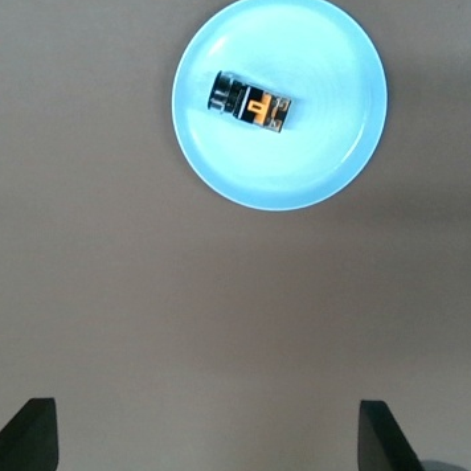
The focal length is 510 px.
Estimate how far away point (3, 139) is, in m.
0.478
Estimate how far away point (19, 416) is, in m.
0.137
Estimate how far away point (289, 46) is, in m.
0.439
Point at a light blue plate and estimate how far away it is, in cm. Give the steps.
Position in the image: (293, 44)
Opposite edges: (172, 101), (386, 101)
Size in the image = 386 - 172 = 214 px
Real size ≈ 18.6 cm
Distance from the camera = focal length * real size / size in the image = 510 * 18.6 / 214 = 44.3 cm
